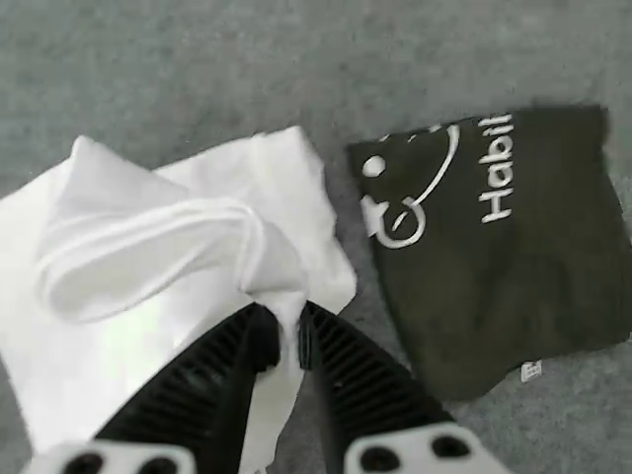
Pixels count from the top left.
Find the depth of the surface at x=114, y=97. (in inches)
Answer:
9 in.
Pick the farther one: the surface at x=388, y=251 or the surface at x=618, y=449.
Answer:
The surface at x=618, y=449.
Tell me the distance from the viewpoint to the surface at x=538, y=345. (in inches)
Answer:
11 in.
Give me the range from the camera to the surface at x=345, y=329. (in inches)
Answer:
5 in.
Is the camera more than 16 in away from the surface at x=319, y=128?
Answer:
No.
